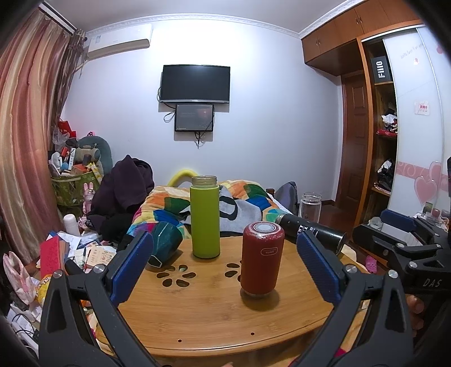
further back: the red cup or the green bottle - The green bottle
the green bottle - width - 5.9 centimetres
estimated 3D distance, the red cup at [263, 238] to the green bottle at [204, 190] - 16.7 centimetres
